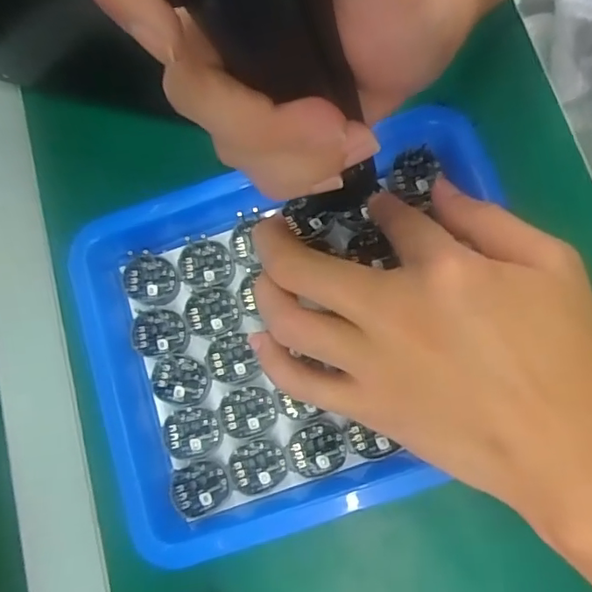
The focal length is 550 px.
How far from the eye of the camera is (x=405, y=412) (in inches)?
8.52

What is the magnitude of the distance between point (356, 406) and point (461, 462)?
4.6 centimetres

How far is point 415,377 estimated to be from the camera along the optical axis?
20.9 centimetres

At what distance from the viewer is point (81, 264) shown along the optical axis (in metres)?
0.284

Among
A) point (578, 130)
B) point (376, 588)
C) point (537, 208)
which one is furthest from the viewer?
point (578, 130)

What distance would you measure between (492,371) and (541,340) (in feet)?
0.066

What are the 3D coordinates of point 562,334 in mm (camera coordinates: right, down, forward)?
(97, 14, 201)

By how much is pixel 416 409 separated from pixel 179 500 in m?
0.125

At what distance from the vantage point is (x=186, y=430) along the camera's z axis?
271mm

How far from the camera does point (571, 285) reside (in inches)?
8.22

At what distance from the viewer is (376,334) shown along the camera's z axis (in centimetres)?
20.7

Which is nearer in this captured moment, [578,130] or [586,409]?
[586,409]

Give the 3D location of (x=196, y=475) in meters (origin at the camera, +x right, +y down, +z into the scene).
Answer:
(-0.048, 0.086, 0.267)

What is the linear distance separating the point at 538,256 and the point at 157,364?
0.604ft

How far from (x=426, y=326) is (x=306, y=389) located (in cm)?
5.6

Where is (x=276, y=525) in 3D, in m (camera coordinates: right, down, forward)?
(-0.009, 0.101, 0.244)

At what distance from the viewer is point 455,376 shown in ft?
0.668

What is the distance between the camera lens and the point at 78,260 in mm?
284

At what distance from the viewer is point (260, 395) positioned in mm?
271

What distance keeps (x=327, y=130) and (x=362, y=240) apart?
12.1cm

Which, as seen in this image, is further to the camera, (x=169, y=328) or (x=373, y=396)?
(x=169, y=328)

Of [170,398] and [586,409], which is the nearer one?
[586,409]

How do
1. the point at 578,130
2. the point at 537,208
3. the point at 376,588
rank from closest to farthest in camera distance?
the point at 376,588, the point at 537,208, the point at 578,130
